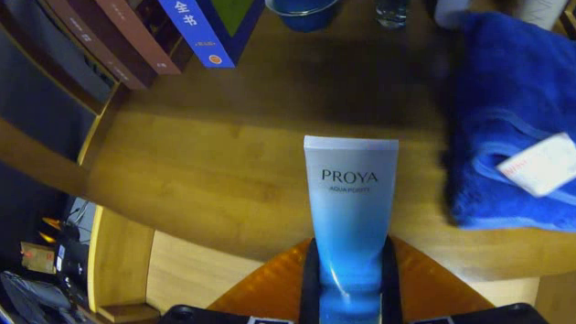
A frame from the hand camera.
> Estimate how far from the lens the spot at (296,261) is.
About 12.2 centimetres.
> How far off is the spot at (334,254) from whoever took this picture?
About 12.1 centimetres.
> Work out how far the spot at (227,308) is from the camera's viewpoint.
About 8.4 centimetres.
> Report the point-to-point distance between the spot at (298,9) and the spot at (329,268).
About 22.4 centimetres.
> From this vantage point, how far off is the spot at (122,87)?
About 27.8 centimetres.
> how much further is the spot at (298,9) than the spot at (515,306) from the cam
About 16.8 centimetres.
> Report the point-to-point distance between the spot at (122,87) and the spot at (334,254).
About 28.4 centimetres.
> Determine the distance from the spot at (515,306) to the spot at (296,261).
About 8.7 centimetres.
